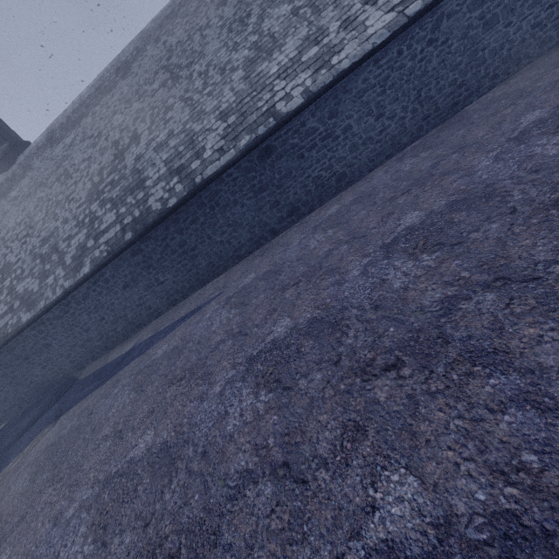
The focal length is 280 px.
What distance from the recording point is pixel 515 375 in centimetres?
251

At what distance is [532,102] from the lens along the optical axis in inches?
242

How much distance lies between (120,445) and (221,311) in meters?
3.63

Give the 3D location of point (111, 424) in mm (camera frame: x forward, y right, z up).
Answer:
(6566, -3950, -3417)

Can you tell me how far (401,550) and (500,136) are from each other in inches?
287

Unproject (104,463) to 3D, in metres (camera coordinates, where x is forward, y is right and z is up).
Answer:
(5.49, -3.44, -3.61)

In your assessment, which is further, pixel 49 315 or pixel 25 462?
pixel 49 315

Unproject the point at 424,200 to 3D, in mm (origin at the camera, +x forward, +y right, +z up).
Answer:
(5734, 2984, 1622)

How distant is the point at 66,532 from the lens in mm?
4598

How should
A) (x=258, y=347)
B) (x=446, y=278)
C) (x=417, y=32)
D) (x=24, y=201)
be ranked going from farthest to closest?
(x=24, y=201) > (x=417, y=32) > (x=258, y=347) > (x=446, y=278)

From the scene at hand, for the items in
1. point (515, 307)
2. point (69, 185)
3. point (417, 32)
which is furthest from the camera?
point (69, 185)

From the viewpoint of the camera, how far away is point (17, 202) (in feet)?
44.5

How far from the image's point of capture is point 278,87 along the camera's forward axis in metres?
8.43

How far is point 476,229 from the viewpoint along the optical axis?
4.21 meters

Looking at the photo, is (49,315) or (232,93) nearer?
(232,93)

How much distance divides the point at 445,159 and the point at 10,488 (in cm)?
1373

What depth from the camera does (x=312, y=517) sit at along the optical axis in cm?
263

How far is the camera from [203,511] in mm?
3373

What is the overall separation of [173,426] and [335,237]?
5.34 metres

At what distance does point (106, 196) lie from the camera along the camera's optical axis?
10.6 m

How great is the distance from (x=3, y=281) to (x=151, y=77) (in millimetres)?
10738

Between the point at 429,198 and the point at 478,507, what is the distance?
5.18m

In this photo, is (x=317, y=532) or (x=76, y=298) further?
(x=76, y=298)
